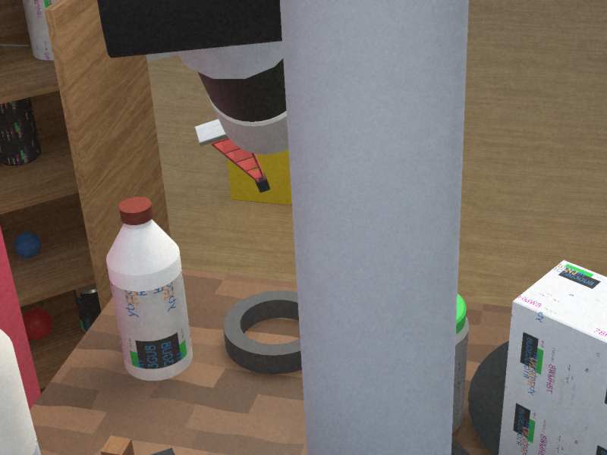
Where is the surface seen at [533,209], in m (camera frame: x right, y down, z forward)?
(0.660, -0.051, 2.701)

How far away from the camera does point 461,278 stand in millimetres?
2418

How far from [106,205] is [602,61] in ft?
8.802

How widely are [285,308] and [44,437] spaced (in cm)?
28.1

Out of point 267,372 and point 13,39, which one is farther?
point 13,39

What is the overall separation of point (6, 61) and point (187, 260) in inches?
38.99

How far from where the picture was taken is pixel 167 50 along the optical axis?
485mm

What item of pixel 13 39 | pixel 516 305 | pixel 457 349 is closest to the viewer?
pixel 516 305

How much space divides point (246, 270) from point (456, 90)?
2.104 meters

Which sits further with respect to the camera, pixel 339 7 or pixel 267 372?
pixel 267 372

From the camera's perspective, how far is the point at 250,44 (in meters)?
0.505

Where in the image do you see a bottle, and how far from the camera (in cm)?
[149, 296], 87.9 cm

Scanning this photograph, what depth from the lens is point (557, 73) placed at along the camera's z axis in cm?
355.3

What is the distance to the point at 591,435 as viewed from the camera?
0.557 metres

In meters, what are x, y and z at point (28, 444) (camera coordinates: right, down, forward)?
(-0.183, 0.145, 0.625)

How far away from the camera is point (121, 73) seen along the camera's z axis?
150.6 cm

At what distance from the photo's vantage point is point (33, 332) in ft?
6.204

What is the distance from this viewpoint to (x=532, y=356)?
1.851 feet
